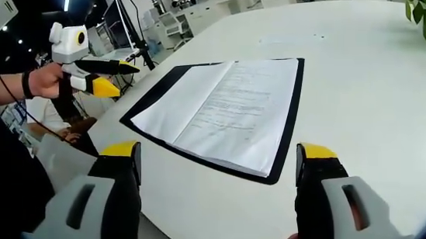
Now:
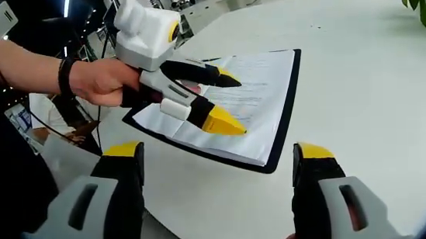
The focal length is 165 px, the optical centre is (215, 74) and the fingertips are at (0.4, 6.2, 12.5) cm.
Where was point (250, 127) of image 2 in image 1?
[252, 138]
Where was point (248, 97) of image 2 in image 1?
[251, 106]
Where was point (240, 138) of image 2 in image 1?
[243, 148]
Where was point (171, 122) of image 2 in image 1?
[171, 127]
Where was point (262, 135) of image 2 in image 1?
[265, 146]
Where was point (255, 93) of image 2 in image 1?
[258, 102]
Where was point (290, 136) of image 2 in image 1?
[293, 148]
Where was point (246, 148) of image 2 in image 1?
[248, 159]
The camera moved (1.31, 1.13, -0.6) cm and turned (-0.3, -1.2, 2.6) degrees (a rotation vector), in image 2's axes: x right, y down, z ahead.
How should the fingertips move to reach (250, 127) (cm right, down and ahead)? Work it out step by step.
Same point in image 1: (252, 138)
Lens distortion: small
With the camera's turn undone = (252, 138) rotated by (0.3, 1.2, -2.6) degrees = (258, 136)
Disparity in y = 136 - 127 = 9 px, too small to triangulate
Depth ≈ 24.2 cm
Right of the camera ≈ 5.3 cm
Down from the camera ≈ 8.1 cm
From the fingertips = (right, down, depth) - fingertips = (5.3, 8.1, 24.2) - (0.4, 6.2, 12.5) = (4.9, 1.9, 11.7) cm
Between the fingers? no
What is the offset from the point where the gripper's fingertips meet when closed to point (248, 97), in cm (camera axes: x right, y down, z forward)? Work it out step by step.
Same point in image 1: (251, 106)
Lens distortion: small
With the camera's turn undone = (251, 106) rotated by (0.3, 1.2, -2.6) degrees = (256, 104)
Disparity in x = 256 - 248 = 8 px, too small to triangulate
Depth ≈ 30.9 cm
Right of the camera = (x - centre x) * depth / focal length = (248 - 215) * 30.9 / 165 = 6.2 cm
Down from the camera = (y - centre y) * depth / focal length = (97 - 74) * 30.9 / 165 = 4.3 cm
From the fingertips = (right, down, depth) - fingertips = (6.2, 4.3, 30.9) - (0.4, 6.2, 12.5) = (5.8, -1.9, 18.4) cm
Between the fingers? no
